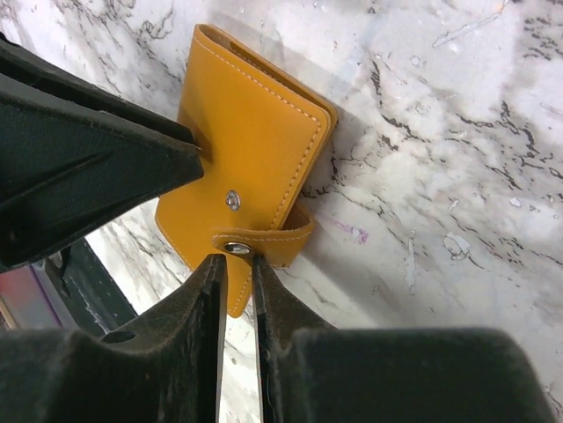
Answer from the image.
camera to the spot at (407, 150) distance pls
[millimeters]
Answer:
125
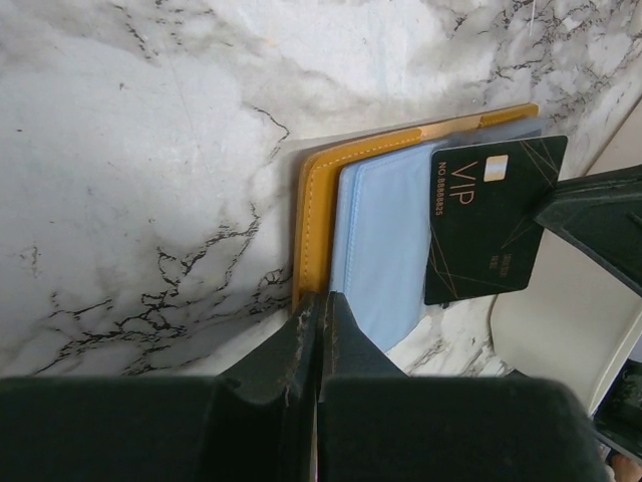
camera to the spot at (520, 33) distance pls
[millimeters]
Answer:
185
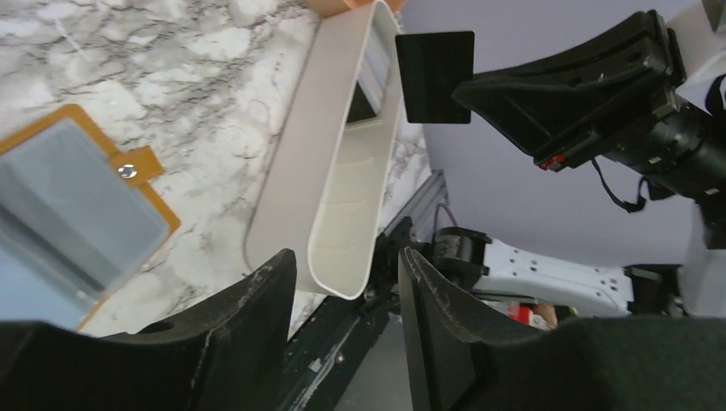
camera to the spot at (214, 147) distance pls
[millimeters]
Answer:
315
